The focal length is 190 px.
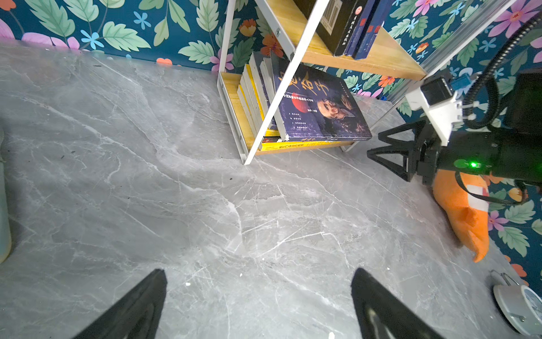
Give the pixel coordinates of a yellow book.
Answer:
(295, 144)

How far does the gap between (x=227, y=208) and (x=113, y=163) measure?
0.178m

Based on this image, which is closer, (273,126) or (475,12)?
(273,126)

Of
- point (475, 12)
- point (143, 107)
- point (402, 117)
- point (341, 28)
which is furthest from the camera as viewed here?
point (402, 117)

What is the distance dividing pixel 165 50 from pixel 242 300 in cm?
48.1

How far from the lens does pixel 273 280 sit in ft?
0.912

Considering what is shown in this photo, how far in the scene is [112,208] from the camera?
0.823ft

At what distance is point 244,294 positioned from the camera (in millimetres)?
257

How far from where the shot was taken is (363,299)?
84 mm

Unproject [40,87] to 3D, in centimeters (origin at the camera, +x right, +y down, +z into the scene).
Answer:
(-34.3, -12.3, 29.4)

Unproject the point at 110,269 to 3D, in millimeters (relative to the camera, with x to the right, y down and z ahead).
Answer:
(-174, 107, 221)

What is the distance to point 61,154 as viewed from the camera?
0.260 m

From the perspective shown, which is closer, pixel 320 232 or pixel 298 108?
pixel 298 108

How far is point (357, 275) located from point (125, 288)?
0.824 ft

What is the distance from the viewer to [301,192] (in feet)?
1.225

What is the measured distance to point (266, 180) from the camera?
1.175 feet

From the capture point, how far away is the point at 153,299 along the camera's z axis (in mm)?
82

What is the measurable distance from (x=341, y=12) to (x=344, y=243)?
0.326 metres
